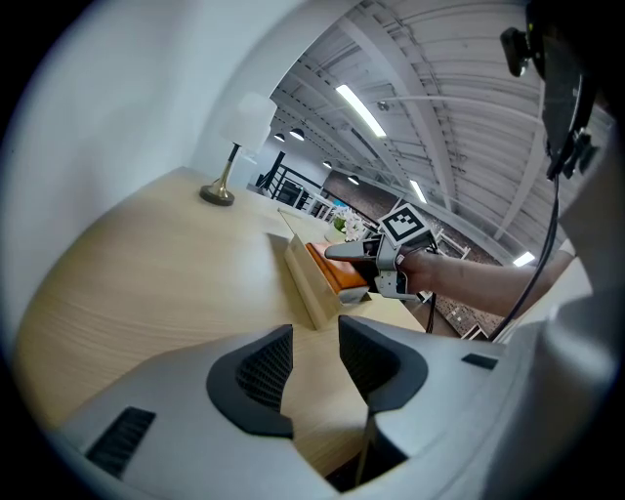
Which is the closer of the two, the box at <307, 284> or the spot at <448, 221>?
box at <307, 284>
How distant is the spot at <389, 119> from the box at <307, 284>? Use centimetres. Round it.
356
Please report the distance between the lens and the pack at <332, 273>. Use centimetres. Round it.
27
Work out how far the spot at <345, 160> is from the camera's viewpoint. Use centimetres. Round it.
494
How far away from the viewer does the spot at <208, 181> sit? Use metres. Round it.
0.56
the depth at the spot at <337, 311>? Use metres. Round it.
0.23
